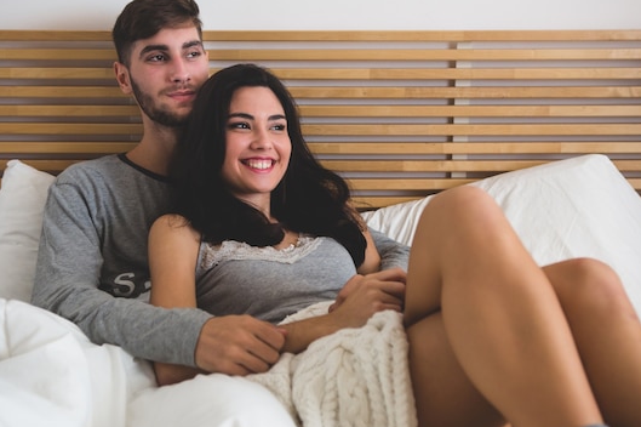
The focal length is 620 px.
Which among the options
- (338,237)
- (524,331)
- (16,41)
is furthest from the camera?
(16,41)

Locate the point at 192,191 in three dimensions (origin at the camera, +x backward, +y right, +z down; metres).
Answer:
(-1.39, -0.29, -0.05)

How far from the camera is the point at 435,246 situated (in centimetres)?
91

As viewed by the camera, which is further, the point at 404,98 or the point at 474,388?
the point at 404,98

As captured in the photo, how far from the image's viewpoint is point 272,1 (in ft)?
5.98

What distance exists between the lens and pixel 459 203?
0.91 meters

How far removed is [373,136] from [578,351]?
114cm

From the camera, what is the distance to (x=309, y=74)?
1.82m

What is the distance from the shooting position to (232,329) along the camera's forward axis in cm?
103

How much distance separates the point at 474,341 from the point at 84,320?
71 centimetres

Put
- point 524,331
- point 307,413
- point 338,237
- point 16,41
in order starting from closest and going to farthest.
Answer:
1. point 524,331
2. point 307,413
3. point 338,237
4. point 16,41

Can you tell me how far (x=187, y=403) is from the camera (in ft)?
2.85

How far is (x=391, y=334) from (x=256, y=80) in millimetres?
763

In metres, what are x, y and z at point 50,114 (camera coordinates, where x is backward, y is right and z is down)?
(-1.79, -0.79, -0.29)

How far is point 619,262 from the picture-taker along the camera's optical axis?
1.55 metres

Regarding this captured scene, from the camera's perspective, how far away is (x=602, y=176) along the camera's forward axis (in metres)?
1.73

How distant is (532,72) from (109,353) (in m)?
1.44

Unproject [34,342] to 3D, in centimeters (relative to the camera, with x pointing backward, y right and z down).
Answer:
(-93, -43, 20)

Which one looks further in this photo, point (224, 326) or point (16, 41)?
point (16, 41)

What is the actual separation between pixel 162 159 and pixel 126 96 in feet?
1.17

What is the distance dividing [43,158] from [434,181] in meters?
1.17

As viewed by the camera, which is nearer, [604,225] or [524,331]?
[524,331]

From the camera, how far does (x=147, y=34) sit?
151 cm
